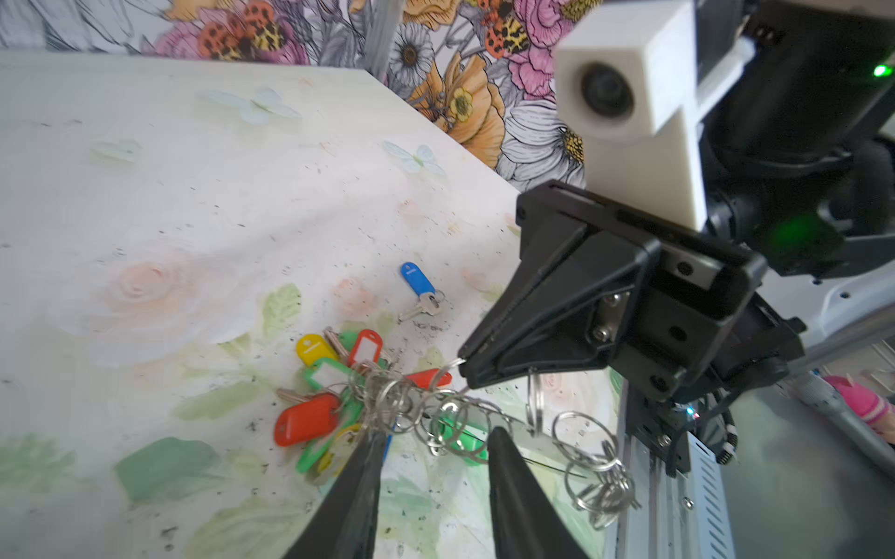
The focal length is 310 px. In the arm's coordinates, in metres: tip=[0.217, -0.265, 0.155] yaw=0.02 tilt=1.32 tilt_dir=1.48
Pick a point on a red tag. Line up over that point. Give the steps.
Red tag: at (309, 420)
Spot straight below the gripper: (338, 543)
Error right in the picture ~ -0.034 m
Error up in the picture ~ 0.054 m
Picture right, in the arm's axes = (cos(yaw), sin(yaw)) = (cos(0.02), sin(0.02)) = (1.000, 0.020)
Picture up, in the arm's axes = (-sin(yaw), cos(yaw)) = (-0.020, 1.000)
Move = error right * picture right + error up * picture up = -0.034 * (1.000, 0.020) + 0.054 * (-0.020, 1.000) = (-0.035, 0.053) m
Goal = tip + move = (0.217, -0.265) + (-0.035, 0.053) = (0.182, -0.212) m
Distance to move = sqrt((-0.035)**2 + 0.053**2) = 0.064 m
Already lined up (within 0.02 m)? 0.064 >= 0.02, so no
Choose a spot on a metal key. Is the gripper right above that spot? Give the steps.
Metal key: at (427, 305)
Spot straight below the gripper: (338, 543)
Error right in the picture ~ 0.051 m
Error up in the picture ~ 0.185 m
Picture right, in the arm's axes = (cos(yaw), sin(yaw)) = (cos(0.02), sin(0.02)) = (1.000, 0.020)
Picture up, in the arm's axes = (-sin(yaw), cos(yaw)) = (-0.020, 1.000)
Move = error right * picture right + error up * picture up = 0.051 * (1.000, 0.020) + 0.185 * (-0.020, 1.000) = (0.047, 0.186) m
Goal = tip + move = (0.217, -0.265) + (0.047, 0.186) = (0.264, -0.079) m
Distance to move = sqrt(0.047**2 + 0.186**2) = 0.192 m
Lined up (within 0.02 m)? 0.192 >= 0.02, so no
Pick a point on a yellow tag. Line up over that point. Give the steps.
Yellow tag: at (312, 348)
Spot straight below the gripper: (338, 543)
Error right in the picture ~ -0.046 m
Error up in the picture ~ 0.109 m
Picture right, in the arm's axes = (cos(yaw), sin(yaw)) = (cos(0.02), sin(0.02)) = (1.000, 0.020)
Picture up, in the arm's axes = (-sin(yaw), cos(yaw)) = (-0.020, 1.000)
Move = error right * picture right + error up * picture up = -0.046 * (1.000, 0.020) + 0.109 * (-0.020, 1.000) = (-0.048, 0.108) m
Goal = tip + move = (0.217, -0.265) + (-0.048, 0.108) = (0.169, -0.157) m
Distance to move = sqrt((-0.048)**2 + 0.108**2) = 0.118 m
Already lined up (within 0.02 m)? 0.118 >= 0.02, so no
